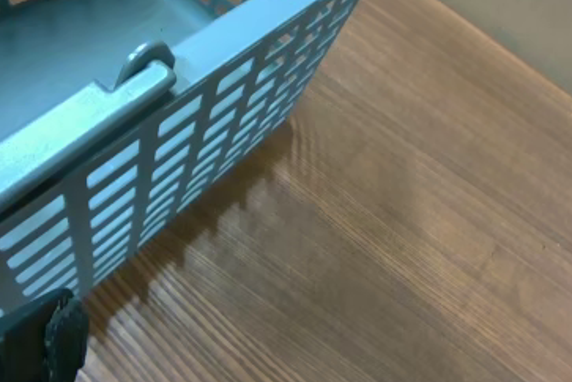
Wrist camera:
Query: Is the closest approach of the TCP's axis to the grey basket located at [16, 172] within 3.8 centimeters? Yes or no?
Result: no
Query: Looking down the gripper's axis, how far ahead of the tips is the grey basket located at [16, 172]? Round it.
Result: 0.04 meters
